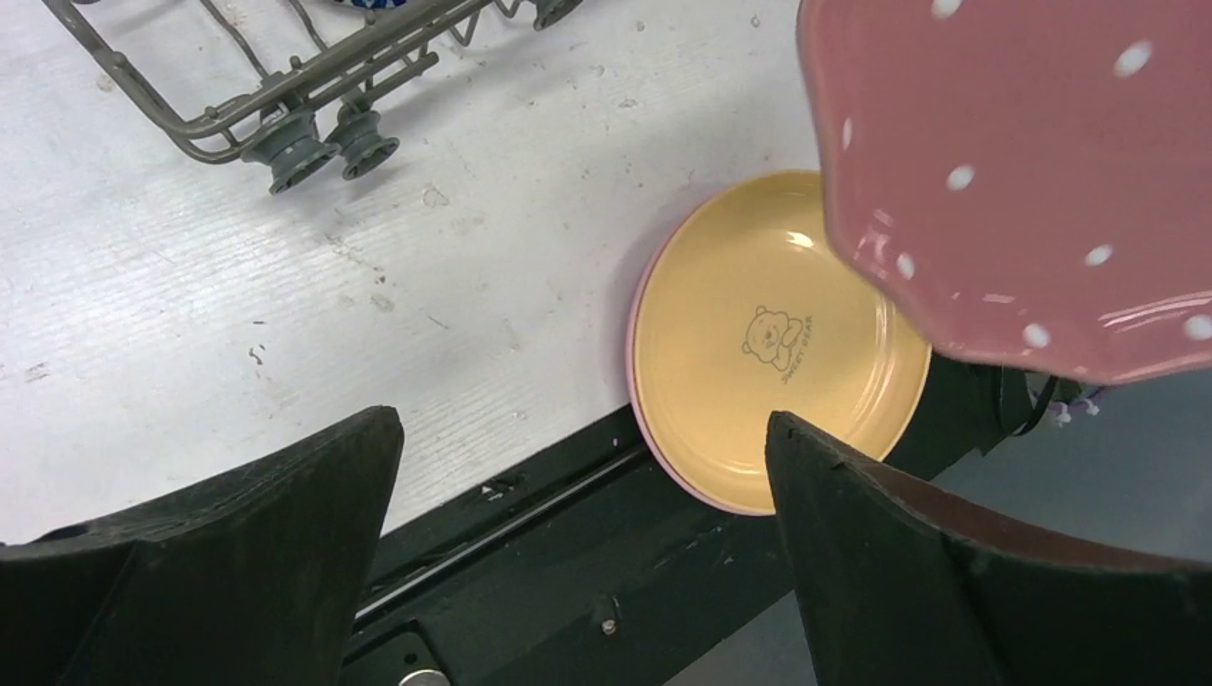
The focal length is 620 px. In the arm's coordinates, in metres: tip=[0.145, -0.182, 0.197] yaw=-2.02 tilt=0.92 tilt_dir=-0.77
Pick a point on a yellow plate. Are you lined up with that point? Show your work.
Yellow plate: at (768, 332)
Going straight down, the gripper lands at: (458, 370)
Error right in the picture ≈ 0.184 m
Error up in the picture ≈ 0.021 m
Picture right, in the arm's axes = (cos(yaw), sin(yaw)) = (cos(-2.02), sin(-2.02)) = (-0.434, -0.901)
Picture up, in the arm's axes = (-sin(yaw), cos(yaw)) = (0.901, -0.434)
Move = error right × picture right + error up × picture up = 0.184 × (-0.434, -0.901) + 0.021 × (0.901, -0.434) = (-0.061, -0.175) m
New position = tip + move = (0.145, -0.182) + (-0.061, -0.175) = (0.084, -0.357) m
Length of the move = √((-0.061)² + (-0.175)²) = 0.185 m
Lined up (within 0.02 m)? 0.185 ≥ 0.02, so no
